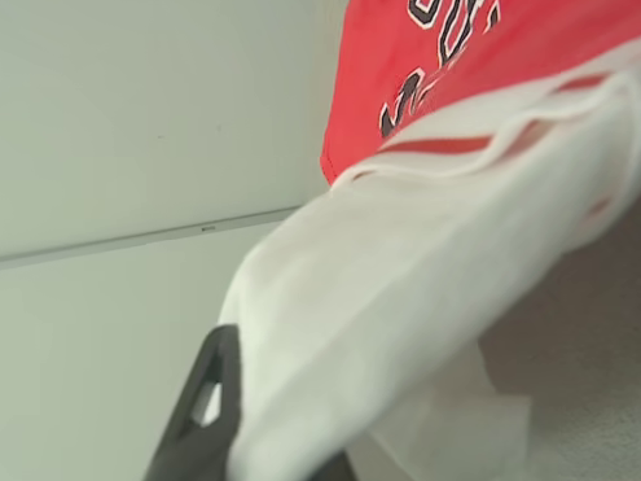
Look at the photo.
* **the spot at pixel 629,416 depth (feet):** 0.9
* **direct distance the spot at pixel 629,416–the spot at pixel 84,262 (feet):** 3.8
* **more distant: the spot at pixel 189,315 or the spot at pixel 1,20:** spot at pixel 189,315
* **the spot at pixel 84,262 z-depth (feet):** 4.1
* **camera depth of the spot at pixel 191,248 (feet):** 4.3
